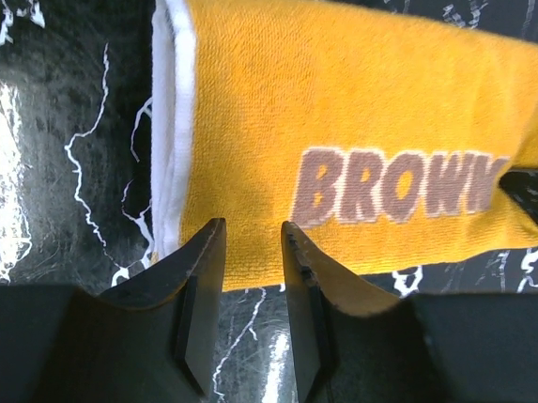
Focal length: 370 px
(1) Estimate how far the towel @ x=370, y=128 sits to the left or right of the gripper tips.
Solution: right 5.2 cm
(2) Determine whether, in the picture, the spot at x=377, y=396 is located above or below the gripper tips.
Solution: below
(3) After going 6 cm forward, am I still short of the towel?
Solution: no
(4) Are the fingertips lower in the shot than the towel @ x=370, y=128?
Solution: yes
